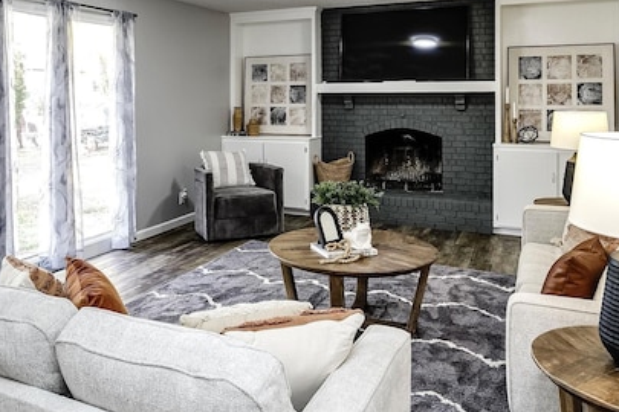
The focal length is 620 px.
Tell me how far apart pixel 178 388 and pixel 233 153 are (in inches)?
209

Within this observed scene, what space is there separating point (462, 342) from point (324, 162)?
4321mm

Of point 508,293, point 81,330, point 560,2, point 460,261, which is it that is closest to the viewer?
point 81,330

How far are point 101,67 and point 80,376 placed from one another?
4.51 m

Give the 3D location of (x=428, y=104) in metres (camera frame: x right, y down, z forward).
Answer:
(1.31, -1.14, 7.18)

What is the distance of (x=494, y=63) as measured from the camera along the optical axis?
6.78 m

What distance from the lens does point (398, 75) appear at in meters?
7.05

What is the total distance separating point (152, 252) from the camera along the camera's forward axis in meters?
5.56

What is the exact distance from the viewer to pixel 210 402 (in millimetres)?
1304

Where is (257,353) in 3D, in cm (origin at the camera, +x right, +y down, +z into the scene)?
(-12, 33, 137)

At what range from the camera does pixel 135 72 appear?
5.78 meters

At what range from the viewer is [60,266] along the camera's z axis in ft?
16.1

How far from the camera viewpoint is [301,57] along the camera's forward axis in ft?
24.6

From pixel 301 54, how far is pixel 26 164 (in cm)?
382

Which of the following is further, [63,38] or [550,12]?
[550,12]

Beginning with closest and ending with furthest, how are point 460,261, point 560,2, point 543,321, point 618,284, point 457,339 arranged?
1. point 618,284
2. point 543,321
3. point 457,339
4. point 460,261
5. point 560,2

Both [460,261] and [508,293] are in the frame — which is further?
[460,261]

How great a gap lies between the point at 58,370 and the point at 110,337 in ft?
0.72

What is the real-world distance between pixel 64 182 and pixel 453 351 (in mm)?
3250

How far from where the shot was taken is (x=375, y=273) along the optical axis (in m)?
3.33

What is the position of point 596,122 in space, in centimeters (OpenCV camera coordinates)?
(198, -58, 459)

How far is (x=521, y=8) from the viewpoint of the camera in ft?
22.0

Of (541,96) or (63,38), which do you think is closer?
(63,38)
